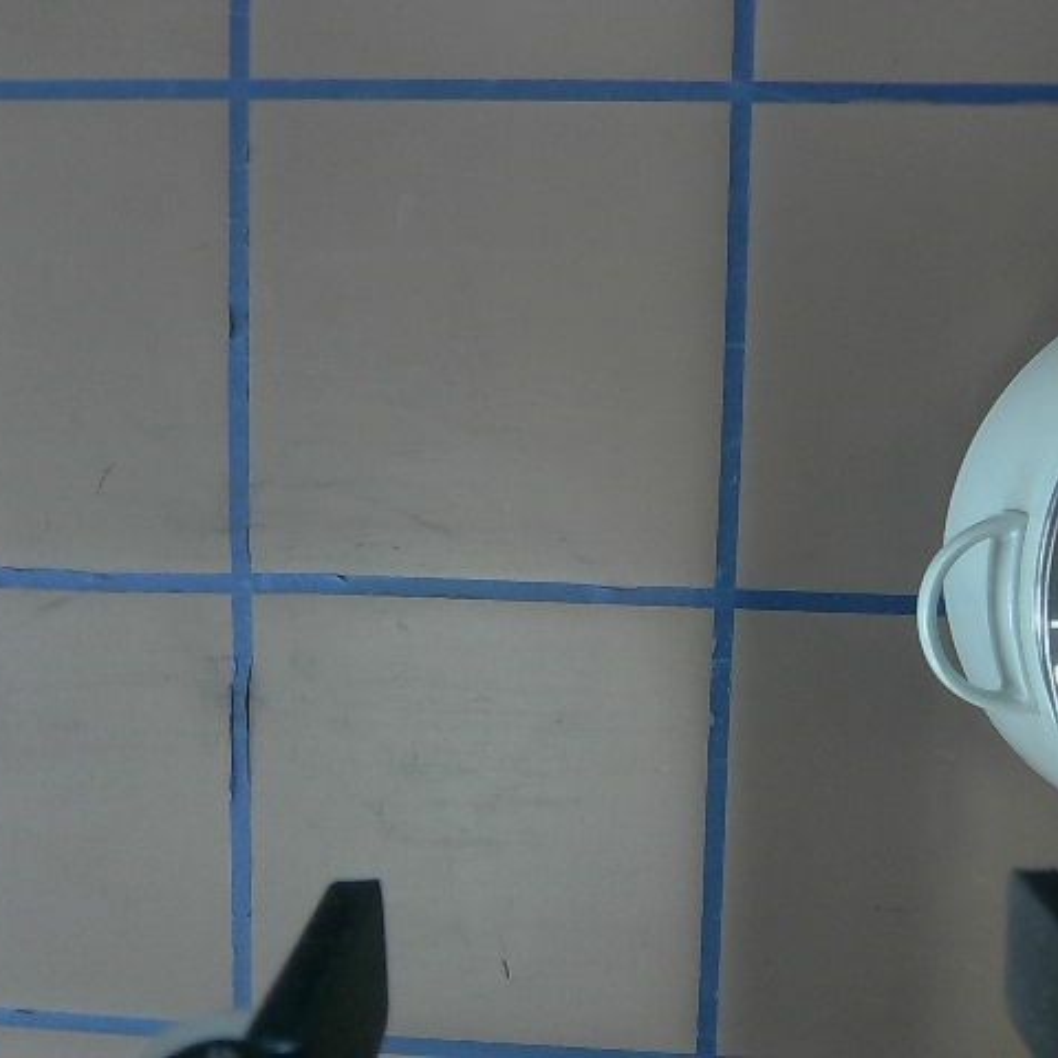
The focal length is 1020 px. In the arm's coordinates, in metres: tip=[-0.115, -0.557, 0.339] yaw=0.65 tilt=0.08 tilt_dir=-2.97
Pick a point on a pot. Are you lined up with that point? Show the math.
Pot: pixel (1008, 463)
Spot straight below the gripper: (680, 601)
Error right in the picture ≈ 0.127 m
Error up in the picture ≈ 0.065 m
Picture right, in the arm's axes = (cos(yaw), sin(yaw)) = (cos(0.65), sin(0.65)) = (0.796, 0.605)
Picture up, in the arm's axes = (-sin(yaw), cos(yaw)) = (-0.605, 0.796)
Move = error right × picture right + error up × picture up = 0.127 × (0.796, 0.605) + 0.065 × (-0.605, 0.796) = (0.062, 0.129) m
Target = tip + move = (-0.115, -0.557) + (0.062, 0.129) = (-0.053, -0.428) m
Distance to move = √(0.062² + 0.129²) = 0.143 m
Lined up (within 0.02 m)? 0.143 ≥ 0.02, so no
